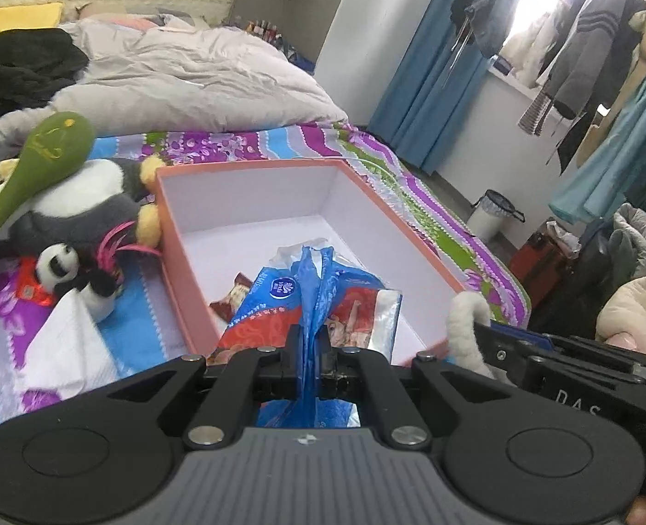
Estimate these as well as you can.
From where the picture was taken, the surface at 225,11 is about 60.2 inches away.
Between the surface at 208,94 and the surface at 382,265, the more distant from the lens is the surface at 208,94.
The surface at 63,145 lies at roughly 12.3 inches from the camera.
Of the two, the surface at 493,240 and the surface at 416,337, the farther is the surface at 493,240.
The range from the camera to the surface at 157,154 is 23.3 inches.
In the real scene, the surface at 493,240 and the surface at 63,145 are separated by 90.6 inches, point to point.
